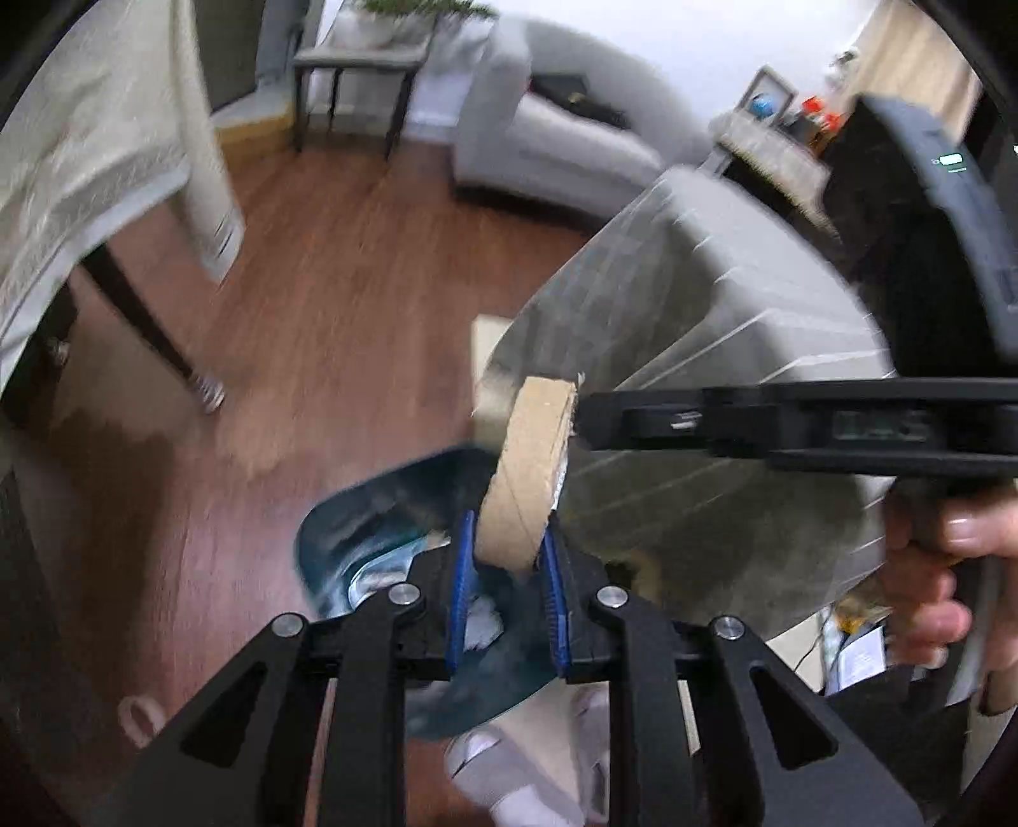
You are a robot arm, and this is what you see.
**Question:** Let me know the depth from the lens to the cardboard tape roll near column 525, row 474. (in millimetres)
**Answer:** 113

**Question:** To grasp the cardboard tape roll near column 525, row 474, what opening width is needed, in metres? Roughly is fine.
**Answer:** 0.02

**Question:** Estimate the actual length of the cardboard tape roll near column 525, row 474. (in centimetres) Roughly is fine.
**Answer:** 6

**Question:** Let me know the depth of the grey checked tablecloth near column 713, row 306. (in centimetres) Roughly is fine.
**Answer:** 20

